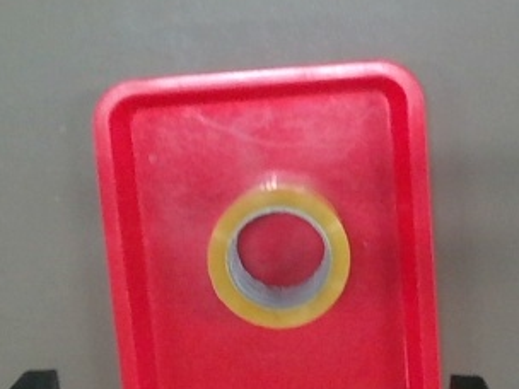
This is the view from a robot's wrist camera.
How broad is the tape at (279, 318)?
approximately 0.110 m
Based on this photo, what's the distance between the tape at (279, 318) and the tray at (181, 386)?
approximately 0.128 m
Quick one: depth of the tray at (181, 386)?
approximately 0.579 m
